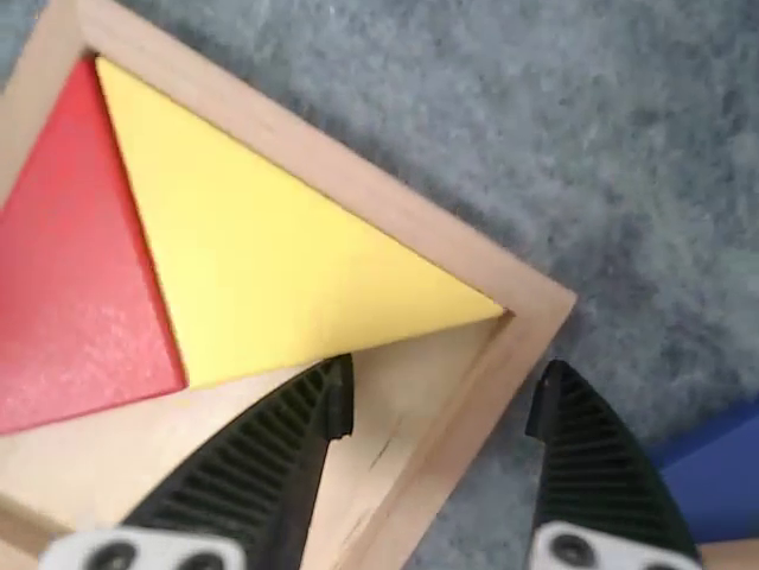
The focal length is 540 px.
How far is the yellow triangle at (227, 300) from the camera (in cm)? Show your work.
True size: about 4.8 cm
Opposite edges: (186, 368), (302, 182)
Apparent size = sqrt((302 - 186)^2 + (368 - 182)^2) = 219 px
Depth = focal length * true size / apparent size = 540 * 4.8 / 219 = 11.8 cm
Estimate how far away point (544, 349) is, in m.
0.12
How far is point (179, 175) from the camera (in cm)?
11.1
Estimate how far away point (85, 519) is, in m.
0.13
